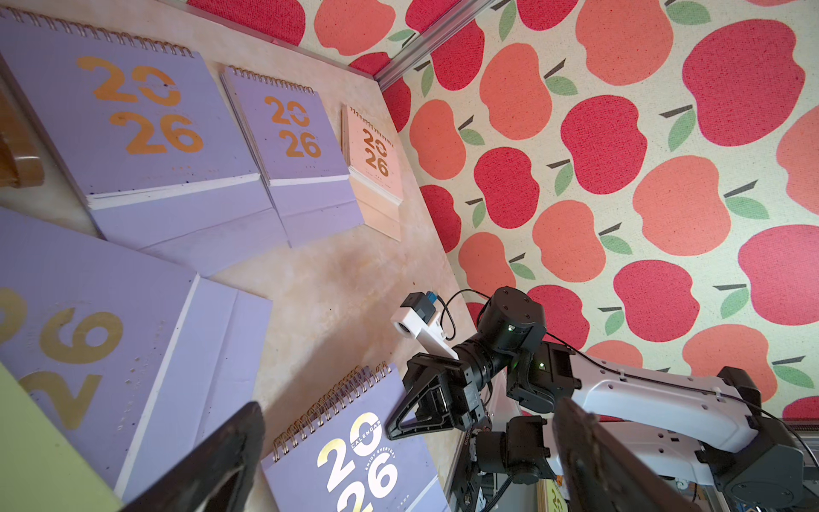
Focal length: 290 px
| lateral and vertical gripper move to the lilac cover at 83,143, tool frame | 23.8 cm to the left and 5.9 cm up. |
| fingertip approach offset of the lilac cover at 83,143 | 16.1 cm. |
